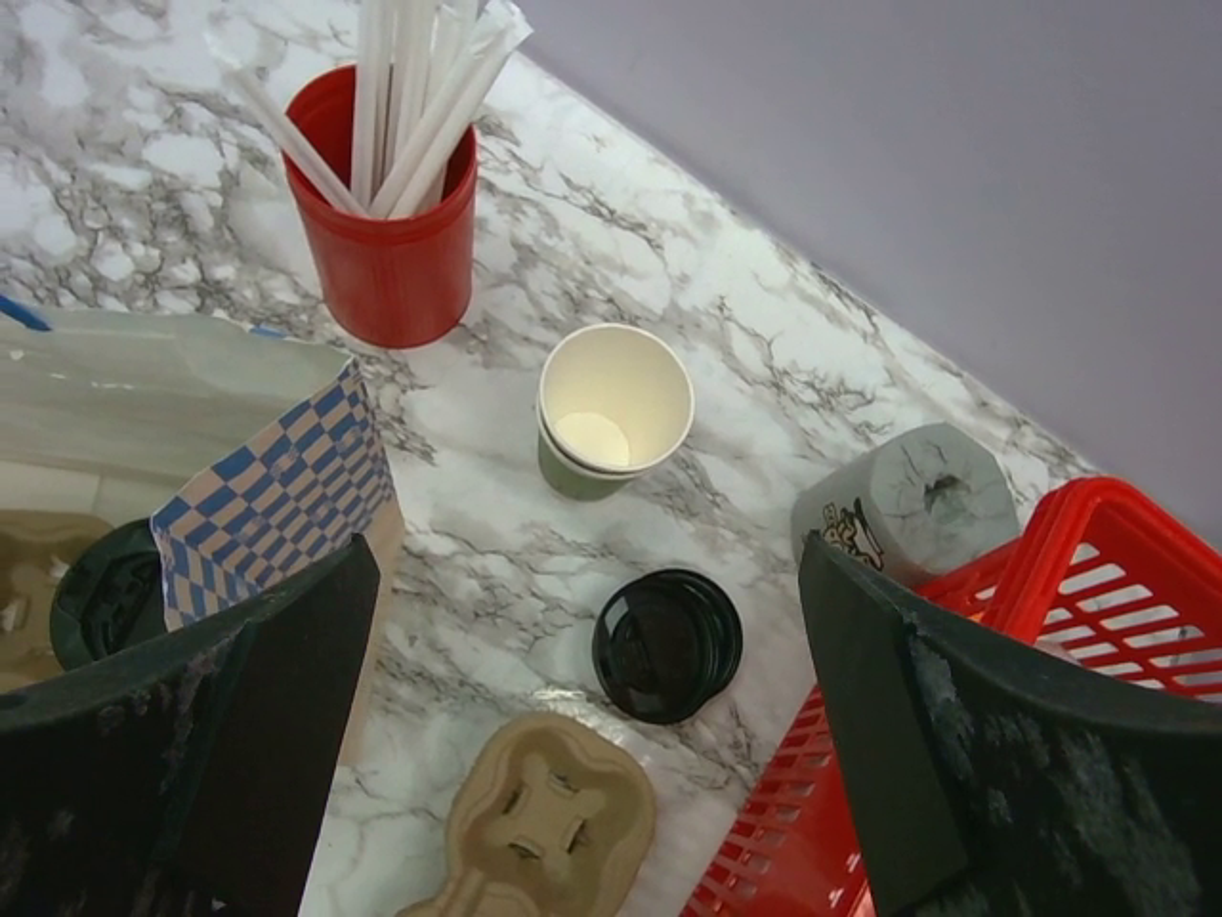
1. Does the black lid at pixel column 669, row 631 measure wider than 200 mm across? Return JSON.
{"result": false}
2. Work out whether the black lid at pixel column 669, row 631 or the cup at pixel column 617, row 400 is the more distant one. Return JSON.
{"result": "black lid"}
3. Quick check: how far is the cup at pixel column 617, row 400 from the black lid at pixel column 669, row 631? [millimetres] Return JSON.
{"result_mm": 165}
